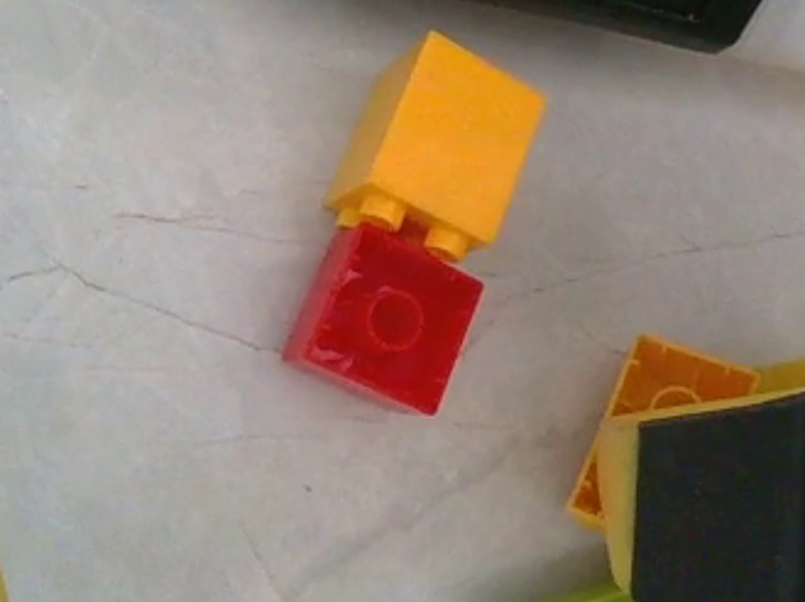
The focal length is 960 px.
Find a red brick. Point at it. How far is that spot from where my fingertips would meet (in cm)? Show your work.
Where the fingertips would meet: at (481, 574), depth ≈ 9.3 cm
Red brick: at (385, 319), depth ≈ 20.6 cm
Ahead = object depth - fingertip depth = 20.6 - 9.3 = 11.3 cm
Right of the fingertips ≈ -1.9 cm
Down from the fingertips ≈ -1.2 cm
Straight-line distance = sqrt(ahead^2 + right^2 + down^2) = sqrt(11.3^2 + (-1.9)^2 + (-1.2)^2) = 11.5 cm
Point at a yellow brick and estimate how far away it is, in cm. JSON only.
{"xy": [444, 130], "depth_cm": 20.8}
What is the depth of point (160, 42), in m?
0.215
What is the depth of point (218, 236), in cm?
21.4
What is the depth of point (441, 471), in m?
0.228
